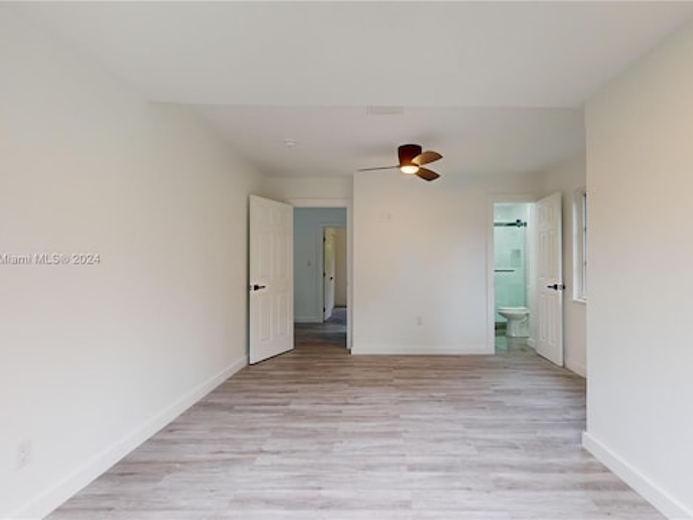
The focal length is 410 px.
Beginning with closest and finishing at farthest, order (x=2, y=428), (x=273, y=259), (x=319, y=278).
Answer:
(x=2, y=428) < (x=273, y=259) < (x=319, y=278)

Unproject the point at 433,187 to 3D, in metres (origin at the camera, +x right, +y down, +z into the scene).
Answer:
(1.14, -0.94, 5.23)

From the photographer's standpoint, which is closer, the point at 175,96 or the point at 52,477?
the point at 52,477

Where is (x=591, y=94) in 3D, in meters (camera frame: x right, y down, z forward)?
(1.50, -1.01, 2.41)

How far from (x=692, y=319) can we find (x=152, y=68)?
2.92m

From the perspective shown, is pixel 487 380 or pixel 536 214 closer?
pixel 487 380

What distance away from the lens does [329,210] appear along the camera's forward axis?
844 centimetres

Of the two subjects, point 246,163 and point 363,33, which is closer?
point 363,33

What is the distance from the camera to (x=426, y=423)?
2946 mm

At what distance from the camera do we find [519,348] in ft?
17.8

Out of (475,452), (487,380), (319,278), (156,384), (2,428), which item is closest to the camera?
(2,428)

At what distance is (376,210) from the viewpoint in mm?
5282

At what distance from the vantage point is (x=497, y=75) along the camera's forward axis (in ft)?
7.35

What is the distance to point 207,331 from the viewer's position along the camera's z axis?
377 centimetres

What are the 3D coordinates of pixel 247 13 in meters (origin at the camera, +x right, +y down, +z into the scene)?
(-0.41, -1.05, 1.79)

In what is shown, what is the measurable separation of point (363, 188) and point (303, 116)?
2112 millimetres

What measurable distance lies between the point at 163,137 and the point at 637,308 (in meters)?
3.14

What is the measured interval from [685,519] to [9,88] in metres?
3.43

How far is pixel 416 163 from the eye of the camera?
3.71 metres

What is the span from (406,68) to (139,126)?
1724 millimetres

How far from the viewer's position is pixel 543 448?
251 cm

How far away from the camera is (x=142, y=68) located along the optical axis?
2.34 m

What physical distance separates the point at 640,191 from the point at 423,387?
2.51 meters
